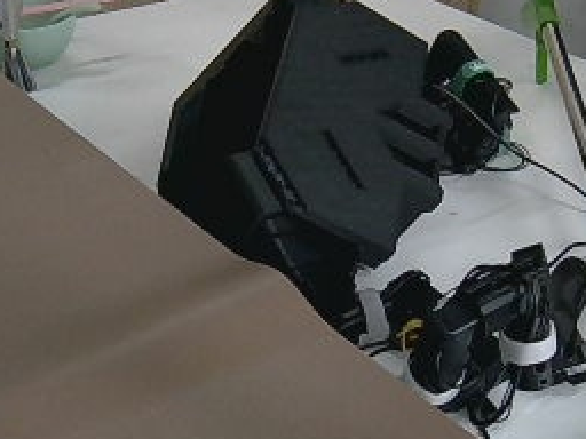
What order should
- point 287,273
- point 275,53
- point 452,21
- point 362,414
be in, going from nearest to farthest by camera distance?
1. point 362,414
2. point 287,273
3. point 275,53
4. point 452,21

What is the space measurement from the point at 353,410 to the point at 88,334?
6.76 inches

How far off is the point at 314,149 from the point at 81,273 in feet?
0.639

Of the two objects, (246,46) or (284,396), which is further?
(246,46)

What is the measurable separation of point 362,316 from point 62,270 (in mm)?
222

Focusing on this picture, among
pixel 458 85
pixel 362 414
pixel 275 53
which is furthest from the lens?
pixel 458 85

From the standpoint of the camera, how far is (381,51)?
0.883 m

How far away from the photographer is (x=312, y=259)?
76.3cm

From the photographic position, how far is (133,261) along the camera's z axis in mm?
707

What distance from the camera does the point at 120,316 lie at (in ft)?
2.132

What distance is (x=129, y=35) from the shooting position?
4.554 ft

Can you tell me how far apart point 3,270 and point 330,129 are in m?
0.259

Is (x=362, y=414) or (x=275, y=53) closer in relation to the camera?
(x=362, y=414)

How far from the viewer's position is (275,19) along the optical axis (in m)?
0.903

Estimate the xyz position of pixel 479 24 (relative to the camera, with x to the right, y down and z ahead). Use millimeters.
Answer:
(249, -259, 1434)

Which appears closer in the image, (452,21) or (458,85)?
(458,85)

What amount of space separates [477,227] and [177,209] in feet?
0.955

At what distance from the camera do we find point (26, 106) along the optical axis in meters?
0.931

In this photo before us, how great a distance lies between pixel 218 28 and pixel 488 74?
19.63 inches

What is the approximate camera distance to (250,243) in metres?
0.758

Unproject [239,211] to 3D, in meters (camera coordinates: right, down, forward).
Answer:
(-0.038, -0.005, 0.760)

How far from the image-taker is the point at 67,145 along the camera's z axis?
0.863 m

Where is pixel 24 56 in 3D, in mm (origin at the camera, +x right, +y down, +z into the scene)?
(-302, -182, 1242)
